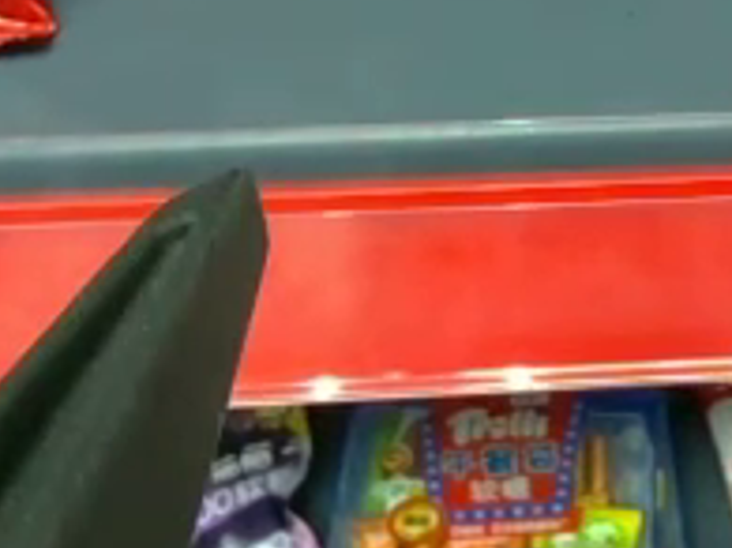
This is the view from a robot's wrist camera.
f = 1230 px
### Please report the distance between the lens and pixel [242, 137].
8.3 in.

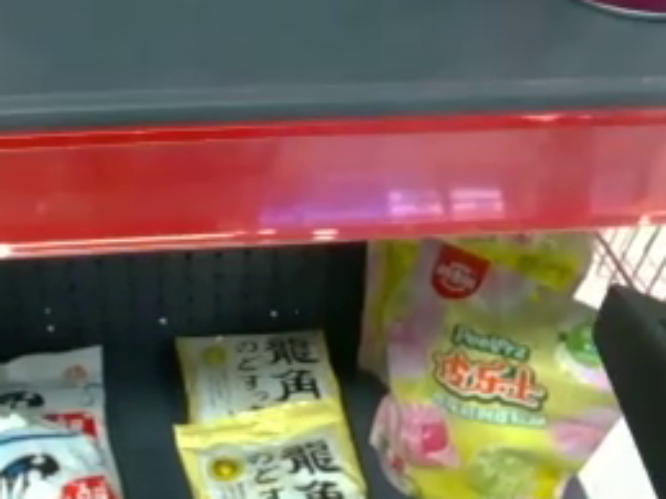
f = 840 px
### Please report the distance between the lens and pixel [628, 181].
11.3 in.

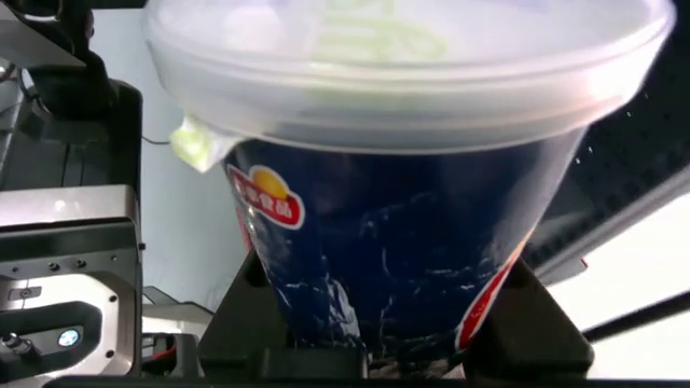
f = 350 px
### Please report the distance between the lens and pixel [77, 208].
15.9 in.

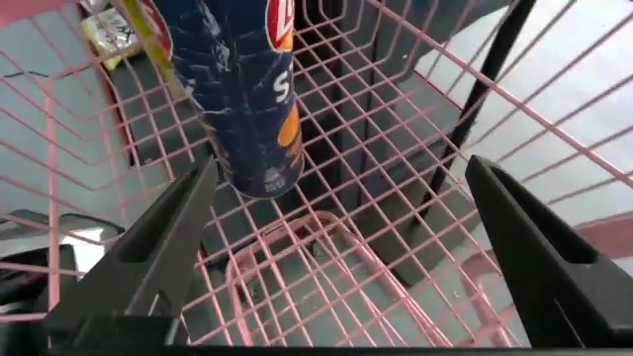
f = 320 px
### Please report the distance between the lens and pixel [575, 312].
2.8 in.

